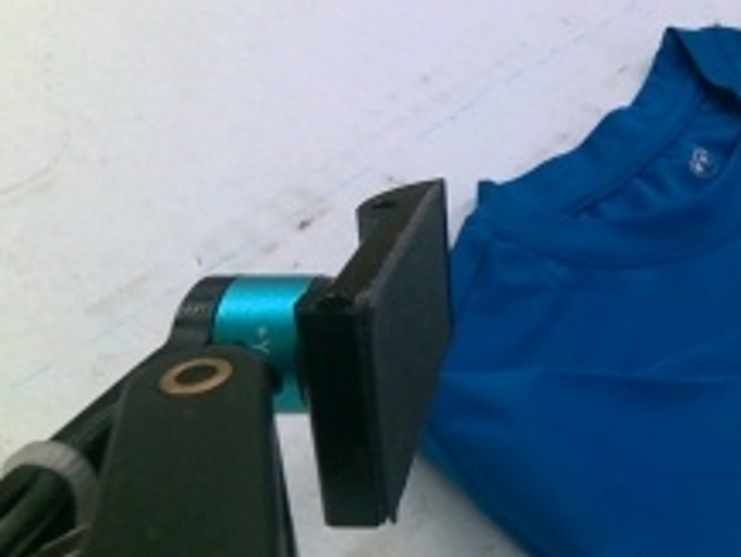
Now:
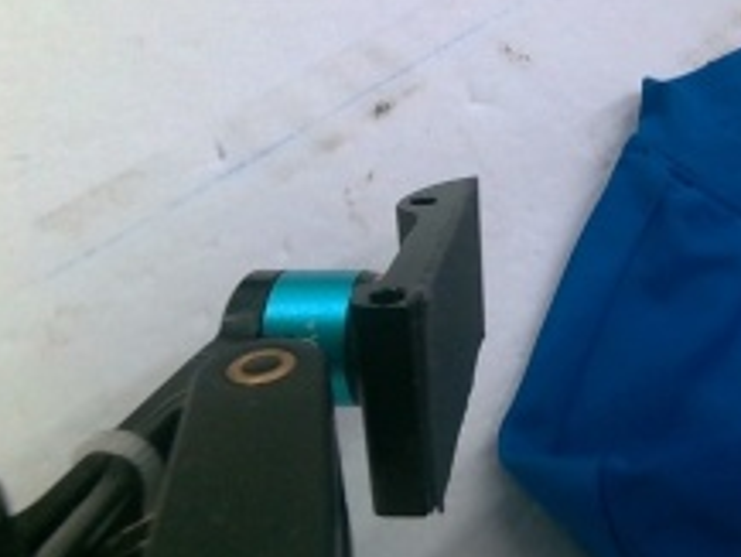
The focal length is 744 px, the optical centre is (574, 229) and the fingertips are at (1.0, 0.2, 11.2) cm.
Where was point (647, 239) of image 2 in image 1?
[478, 278]
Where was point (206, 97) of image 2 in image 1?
[189, 230]
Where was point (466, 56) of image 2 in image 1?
[362, 186]
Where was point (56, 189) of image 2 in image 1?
[97, 291]
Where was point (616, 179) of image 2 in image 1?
[457, 244]
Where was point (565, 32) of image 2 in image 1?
[432, 163]
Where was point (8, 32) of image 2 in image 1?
[68, 207]
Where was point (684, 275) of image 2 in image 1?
[506, 299]
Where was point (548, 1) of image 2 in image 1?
[421, 146]
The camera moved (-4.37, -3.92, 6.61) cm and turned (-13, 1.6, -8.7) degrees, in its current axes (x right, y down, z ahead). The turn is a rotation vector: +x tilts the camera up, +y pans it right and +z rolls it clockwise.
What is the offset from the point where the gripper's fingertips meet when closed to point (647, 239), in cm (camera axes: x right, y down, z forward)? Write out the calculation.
Same point in image 1: (478, 278)
Lens distortion: small
With the camera's turn undone = (478, 278) rotated by (13, -1.6, 8.7) degrees = (462, 91)
Shift in x = 462 − 647 = -185 px
Pixels from centre = 462 − 574 = -112 px
Depth = (focal length × move right − pixels from centre × move ahead) / shift = (744 × (-4.37) − (-112) × 6.61) / (-185) = (-3251.28 − (-740.32)) / (-185) = -2510.96 / (-185) = 13.6 cm
Right of the camera = (x − centre x) × depth / focal length = (647 − 574) × 13.6 / 744 = 1.3 cm
Down from the camera = (y − centre y) × depth / focal length = (239 − 229) × 13.6 / 744 = 0.2 cm
From the fingertips = (right, down, depth) − fingertips = (1.3, 0.2, 13.6) − (1.0, 0.2, 11.2) = (0.3, 0.0, 2.4) cm
Is that point where the fingertips would close? no
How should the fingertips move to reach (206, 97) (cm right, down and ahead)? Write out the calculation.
Same point in image 1: (189, 230)
Lens distortion: small
With the camera's turn undone = (189, 230) rotated by (13, -1.6, 8.7) degrees = (166, -6)
Shift in y = -6 − 97 = -103 px
Pixels from centre = -6 − 229 = -235 px
Depth = (focal length × move down − pixels from centre × move ahead) / shift = (744 × (-3.92) − (-235) × 6.61) / (-103) = (-2916.48 − (-1553.35)) / (-103) = -1363.13 / (-103) = 13.2 cm
Right of the camera = (x − centre x) × depth / focal length = (206 − 574) × 13.2 / 744 = -6.5 cm
Down from the camera = (y − centre y) × depth / focal length = (97 − 229) × 13.2 / 744 = -2.3 cm
From the fingertips = (right, down, depth) − fingertips = (-6.5, -2.3, 13.2) − (1.0, 0.2, 11.2) = (-7.5, -2.5, 2.0) cm
Is that point where the fingertips would close? no
